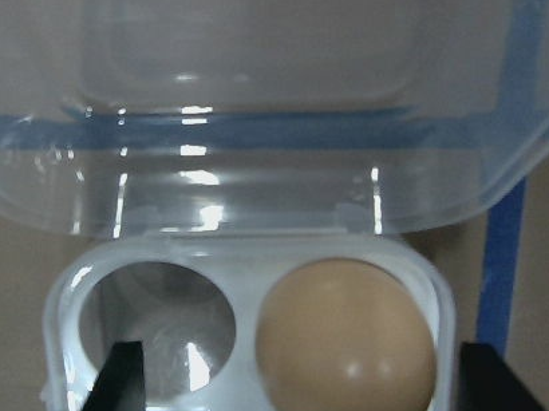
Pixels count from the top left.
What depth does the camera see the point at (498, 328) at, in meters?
0.196 m.
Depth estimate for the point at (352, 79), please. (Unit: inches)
6.6 in.
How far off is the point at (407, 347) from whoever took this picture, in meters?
0.136 m.
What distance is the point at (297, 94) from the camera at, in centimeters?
16.9 cm.
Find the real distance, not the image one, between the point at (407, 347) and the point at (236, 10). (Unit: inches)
3.6 in.
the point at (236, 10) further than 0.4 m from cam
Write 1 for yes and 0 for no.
0
